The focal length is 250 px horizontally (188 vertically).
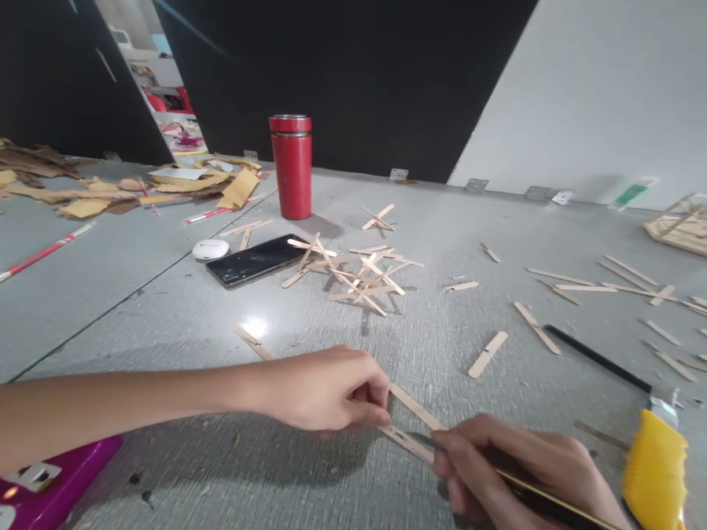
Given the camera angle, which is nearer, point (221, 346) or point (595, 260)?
point (221, 346)

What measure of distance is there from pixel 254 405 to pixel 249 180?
2.075 feet

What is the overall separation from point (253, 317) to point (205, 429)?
0.468 feet

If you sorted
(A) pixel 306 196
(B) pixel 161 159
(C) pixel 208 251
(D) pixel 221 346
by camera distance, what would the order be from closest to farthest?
(D) pixel 221 346 < (C) pixel 208 251 < (A) pixel 306 196 < (B) pixel 161 159

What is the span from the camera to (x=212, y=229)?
45.8 centimetres

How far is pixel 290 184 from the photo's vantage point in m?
0.46

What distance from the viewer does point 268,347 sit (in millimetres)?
279

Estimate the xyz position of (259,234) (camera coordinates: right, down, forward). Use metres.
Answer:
(-0.177, -0.076, 0.461)

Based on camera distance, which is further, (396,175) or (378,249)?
(396,175)

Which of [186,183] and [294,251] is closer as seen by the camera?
[294,251]

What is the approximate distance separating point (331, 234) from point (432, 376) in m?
0.34

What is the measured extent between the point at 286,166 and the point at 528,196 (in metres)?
0.68

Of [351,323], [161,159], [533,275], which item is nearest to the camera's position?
[351,323]

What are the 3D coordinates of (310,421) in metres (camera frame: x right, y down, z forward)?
(-0.030, 0.141, 0.171)

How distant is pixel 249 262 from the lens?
38.8cm

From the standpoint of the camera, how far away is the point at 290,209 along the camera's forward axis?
500mm

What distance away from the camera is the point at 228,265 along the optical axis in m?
0.38

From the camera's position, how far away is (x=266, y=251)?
0.41 metres

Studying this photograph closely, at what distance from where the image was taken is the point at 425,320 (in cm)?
33.7

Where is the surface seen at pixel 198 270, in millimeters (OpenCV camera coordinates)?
(-235, 10, 365)

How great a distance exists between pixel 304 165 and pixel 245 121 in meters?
0.48

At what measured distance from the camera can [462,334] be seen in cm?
32.6

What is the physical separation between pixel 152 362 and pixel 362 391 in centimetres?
21.8
